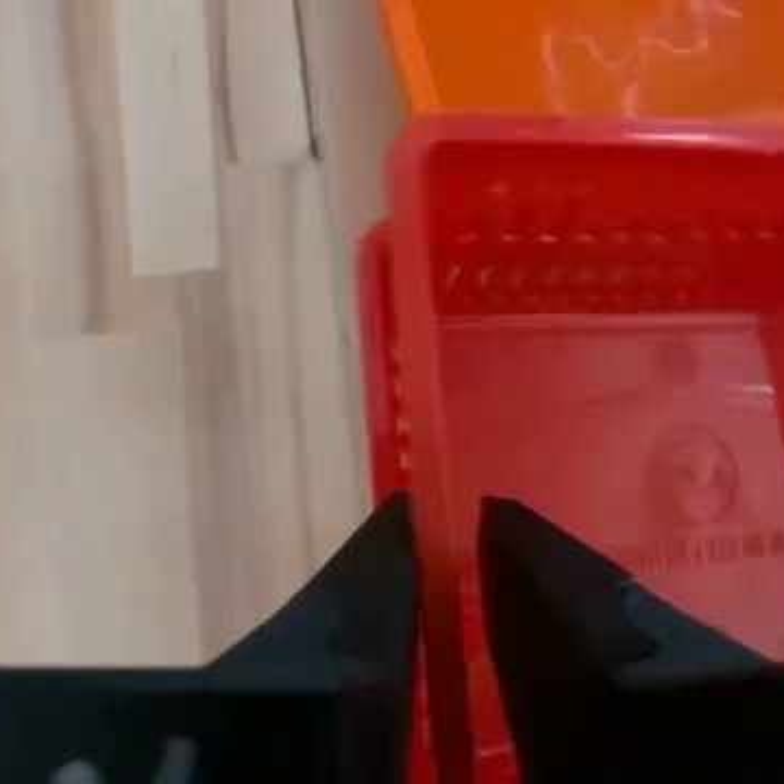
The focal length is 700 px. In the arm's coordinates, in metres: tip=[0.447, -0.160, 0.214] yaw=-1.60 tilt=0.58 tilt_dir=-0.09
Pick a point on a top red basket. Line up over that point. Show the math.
Top red basket: pixel (680, 414)
Going straight down, the gripper lands at: (393, 538)
Error right in the picture ~ 0.066 m
Error up in the picture ~ 0.028 m
Picture right, in the arm's axes = (cos(yaw), sin(yaw)) = (cos(-1.60), sin(-1.60)) = (-0.029, -1.000)
Picture up, in the arm's axes = (-sin(yaw), cos(yaw)) = (1.000, -0.029)
Move = error right * picture right + error up * picture up = 0.066 * (-0.029, -1.000) + 0.028 * (1.000, -0.029) = (0.026, -0.067) m
New position = tip + move = (0.447, -0.160) + (0.026, -0.067) = (0.473, -0.227) m
Length of the move = sqrt(0.026**2 + (-0.067)**2) = 0.072 m
Lined up before moving (within 0.02 m)? 0.072 >= 0.02, so no
